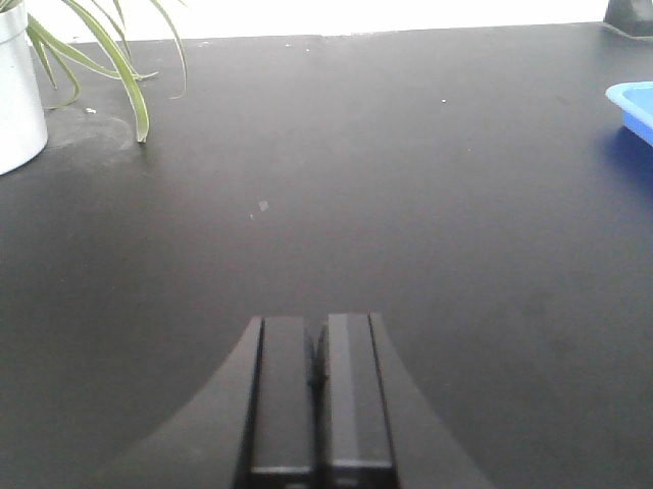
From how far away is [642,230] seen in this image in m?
0.363

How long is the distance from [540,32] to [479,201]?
0.479m

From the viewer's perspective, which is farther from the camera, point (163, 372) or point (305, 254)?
point (305, 254)

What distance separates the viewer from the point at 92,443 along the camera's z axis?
0.244 metres

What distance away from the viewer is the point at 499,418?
247mm

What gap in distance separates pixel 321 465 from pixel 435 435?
18 mm

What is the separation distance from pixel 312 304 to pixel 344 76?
1.312 feet

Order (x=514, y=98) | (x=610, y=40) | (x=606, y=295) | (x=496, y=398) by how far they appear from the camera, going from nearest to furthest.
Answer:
(x=496, y=398) < (x=606, y=295) < (x=514, y=98) < (x=610, y=40)

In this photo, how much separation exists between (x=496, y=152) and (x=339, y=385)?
16.35 inches

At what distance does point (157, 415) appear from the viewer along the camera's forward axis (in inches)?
10.05

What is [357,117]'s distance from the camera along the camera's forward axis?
536mm

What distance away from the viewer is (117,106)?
583 millimetres

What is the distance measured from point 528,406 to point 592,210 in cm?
19.7

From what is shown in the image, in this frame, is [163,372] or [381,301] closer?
[163,372]

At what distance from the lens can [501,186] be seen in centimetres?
41.5

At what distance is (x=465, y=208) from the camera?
39.2 cm

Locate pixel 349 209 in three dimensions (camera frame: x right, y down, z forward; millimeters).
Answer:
(27, -11, 398)

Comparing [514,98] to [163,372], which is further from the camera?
[514,98]

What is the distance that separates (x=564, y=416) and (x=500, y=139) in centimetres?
29.9

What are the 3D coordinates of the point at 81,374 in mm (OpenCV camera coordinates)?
(-129, 84, 278)

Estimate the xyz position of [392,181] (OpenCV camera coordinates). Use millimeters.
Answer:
(66, -35, 429)

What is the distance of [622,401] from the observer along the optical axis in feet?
0.827

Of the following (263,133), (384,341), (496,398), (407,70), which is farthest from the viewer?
(407,70)
